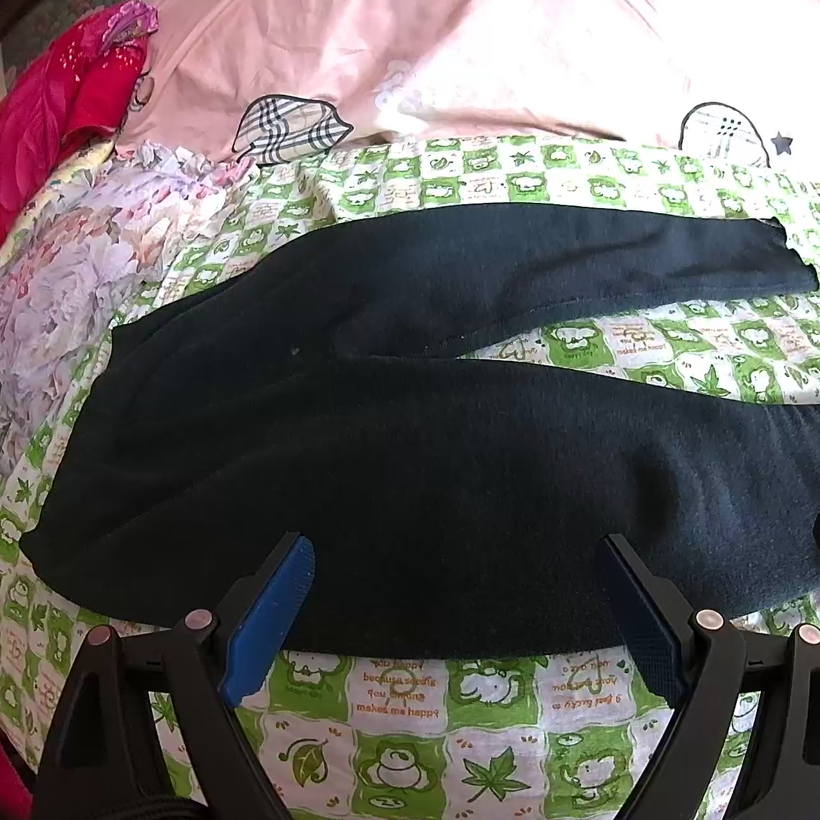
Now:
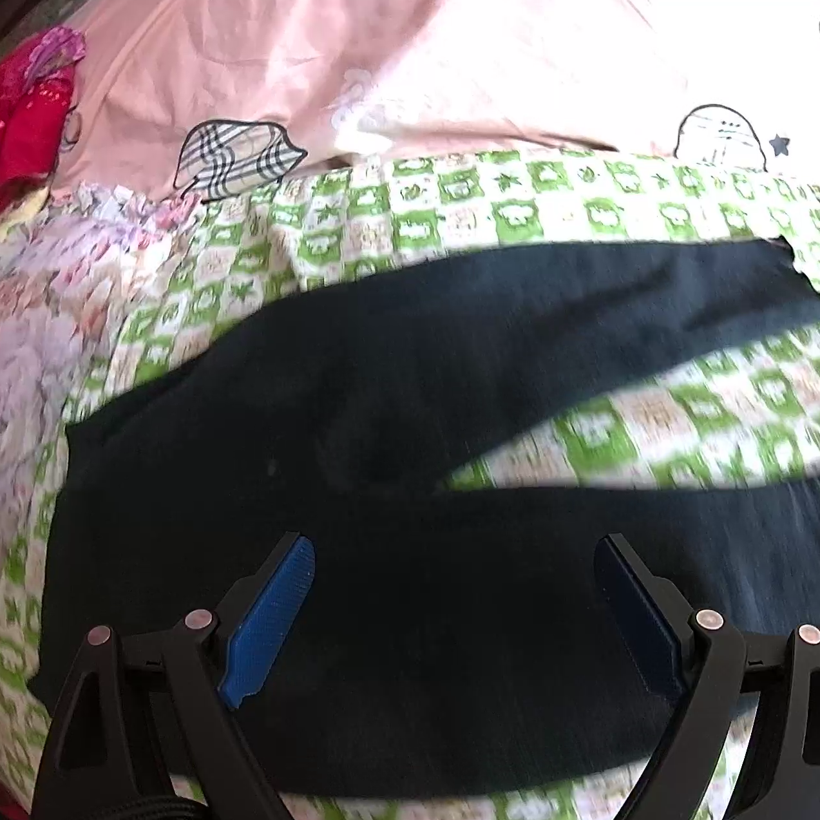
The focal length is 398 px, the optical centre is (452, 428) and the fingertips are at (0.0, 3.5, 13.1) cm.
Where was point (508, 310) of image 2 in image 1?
[511, 250]
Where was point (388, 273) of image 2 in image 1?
[414, 213]
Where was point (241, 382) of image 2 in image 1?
[279, 289]
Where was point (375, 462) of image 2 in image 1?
[383, 345]
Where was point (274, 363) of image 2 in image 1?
[310, 273]
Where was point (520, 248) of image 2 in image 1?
[526, 207]
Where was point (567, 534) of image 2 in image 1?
[543, 411]
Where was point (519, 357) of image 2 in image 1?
[516, 284]
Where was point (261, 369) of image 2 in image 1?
[298, 277]
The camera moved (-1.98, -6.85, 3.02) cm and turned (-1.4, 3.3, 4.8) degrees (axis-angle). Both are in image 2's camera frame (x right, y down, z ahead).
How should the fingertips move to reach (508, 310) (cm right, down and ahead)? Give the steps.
Match in image 1: (511, 250)
Lens distortion: too large to triangulate
Estimated depth ≈ 24.2 cm
Right of the camera ≈ 3.5 cm
Down from the camera ≈ -7.5 cm
From the fingertips = (right, down, depth) − fingertips = (3.5, -7.5, 24.2) − (0.0, 3.5, 13.1) = (3.5, -11.0, 11.1) cm
Would closing now pinch that exact spot? no
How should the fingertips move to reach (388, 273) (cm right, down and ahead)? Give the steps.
Match in image 1: (414, 213)
Lens distortion: too large to triangulate
Estimated depth ≈ 24.3 cm
Right of the camera ≈ -4.2 cm
Down from the camera ≈ -10.1 cm
From the fingertips = (right, down, depth) − fingertips = (-4.2, -10.1, 24.3) − (0.0, 3.5, 13.1) = (-4.2, -13.6, 11.2) cm
Would closing now pinch that exact spot? no
